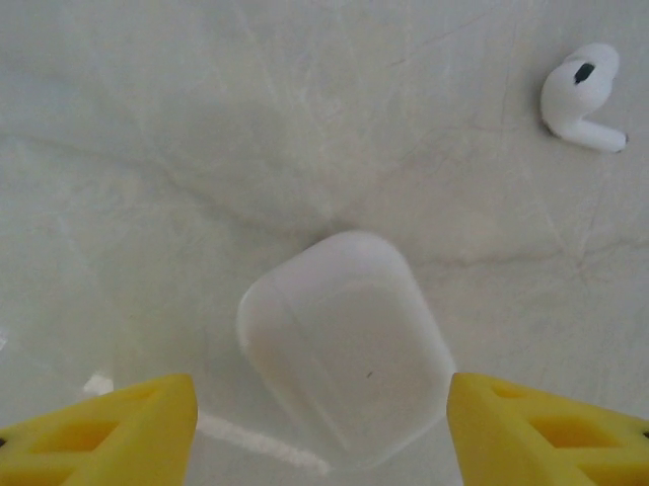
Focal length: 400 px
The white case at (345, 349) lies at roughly 0.093 m from the camera.
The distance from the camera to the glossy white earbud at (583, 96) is 0.101 m.
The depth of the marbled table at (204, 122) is 0.092 m.
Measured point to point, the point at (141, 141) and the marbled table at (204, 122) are 0.015 m apart.
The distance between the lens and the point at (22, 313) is 0.092 m.
